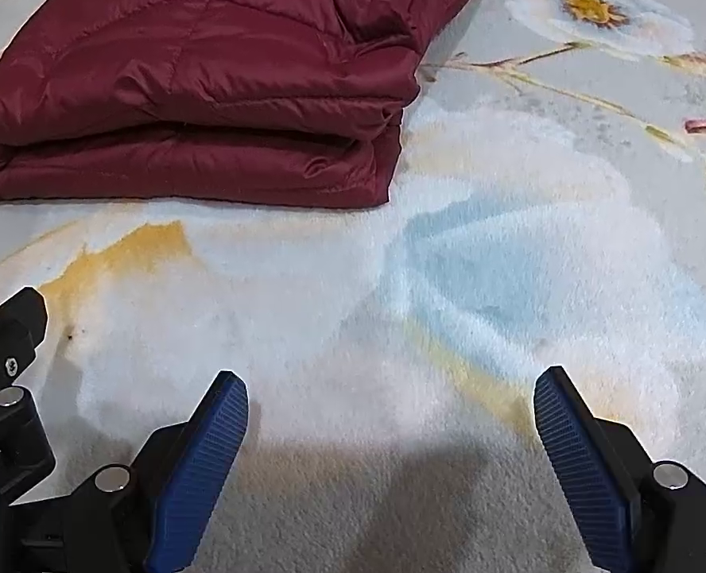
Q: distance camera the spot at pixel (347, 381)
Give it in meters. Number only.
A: 0.137
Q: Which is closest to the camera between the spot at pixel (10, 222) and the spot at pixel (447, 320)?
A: spot at pixel (447, 320)
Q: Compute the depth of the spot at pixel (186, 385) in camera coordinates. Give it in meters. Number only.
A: 0.136
